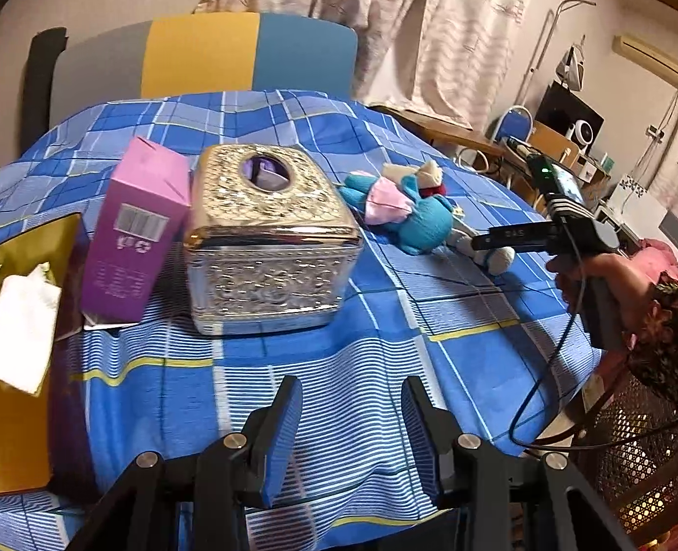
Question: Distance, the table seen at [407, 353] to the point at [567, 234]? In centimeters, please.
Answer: Around 19 centimeters.

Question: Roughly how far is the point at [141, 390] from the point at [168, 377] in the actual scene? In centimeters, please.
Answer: Around 2 centimeters.

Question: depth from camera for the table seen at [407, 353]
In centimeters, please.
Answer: Around 24 centimeters.

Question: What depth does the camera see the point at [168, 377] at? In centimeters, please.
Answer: Around 18 centimeters.

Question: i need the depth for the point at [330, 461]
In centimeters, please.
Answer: Around 15 centimeters.

